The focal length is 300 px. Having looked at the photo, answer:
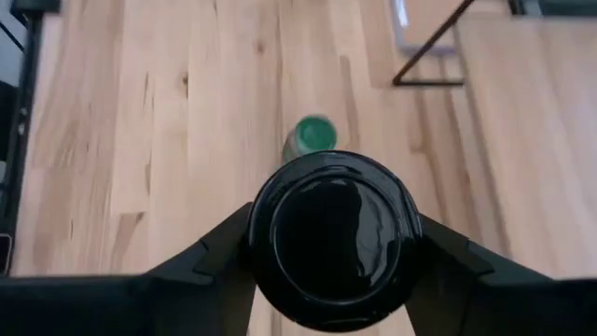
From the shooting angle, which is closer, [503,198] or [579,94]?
[503,198]

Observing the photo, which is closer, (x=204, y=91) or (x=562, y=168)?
(x=562, y=168)

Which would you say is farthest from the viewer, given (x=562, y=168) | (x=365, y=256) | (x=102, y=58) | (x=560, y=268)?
(x=102, y=58)

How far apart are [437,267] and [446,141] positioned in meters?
0.426

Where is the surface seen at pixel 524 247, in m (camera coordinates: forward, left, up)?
(0.265, -0.202, -0.072)

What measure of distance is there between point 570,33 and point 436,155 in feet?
0.648

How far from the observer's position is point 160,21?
16.71 inches

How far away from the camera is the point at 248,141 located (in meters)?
0.403

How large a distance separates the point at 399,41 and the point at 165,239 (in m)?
0.440

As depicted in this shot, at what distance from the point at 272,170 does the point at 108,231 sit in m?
0.207

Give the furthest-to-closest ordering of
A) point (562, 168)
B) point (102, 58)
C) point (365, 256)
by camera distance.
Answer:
point (102, 58)
point (562, 168)
point (365, 256)

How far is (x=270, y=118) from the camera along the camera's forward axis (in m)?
0.415

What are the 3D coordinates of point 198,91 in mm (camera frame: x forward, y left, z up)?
(408, 133, 102)

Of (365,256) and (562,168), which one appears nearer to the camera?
(365,256)

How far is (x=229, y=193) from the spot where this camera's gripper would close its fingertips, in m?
0.291

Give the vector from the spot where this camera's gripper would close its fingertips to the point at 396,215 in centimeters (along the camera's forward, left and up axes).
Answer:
(-3.3, -1.5, 0.6)

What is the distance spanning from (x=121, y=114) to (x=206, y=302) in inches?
15.86

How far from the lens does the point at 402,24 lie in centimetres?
47.8

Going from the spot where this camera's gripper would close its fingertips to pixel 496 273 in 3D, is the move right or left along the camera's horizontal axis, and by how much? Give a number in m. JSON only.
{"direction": "right", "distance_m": 0.029}

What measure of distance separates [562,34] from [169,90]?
470 mm

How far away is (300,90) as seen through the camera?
0.431 meters

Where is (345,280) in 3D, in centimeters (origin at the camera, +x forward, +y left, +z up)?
(7.3, -1.2, -2.8)

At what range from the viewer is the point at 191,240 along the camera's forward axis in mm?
364

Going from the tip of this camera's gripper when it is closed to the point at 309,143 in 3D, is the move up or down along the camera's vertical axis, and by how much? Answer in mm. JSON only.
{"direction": "up", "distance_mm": 42}

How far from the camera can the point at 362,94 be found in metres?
0.445

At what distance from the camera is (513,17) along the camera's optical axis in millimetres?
327

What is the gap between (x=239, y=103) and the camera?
413 mm
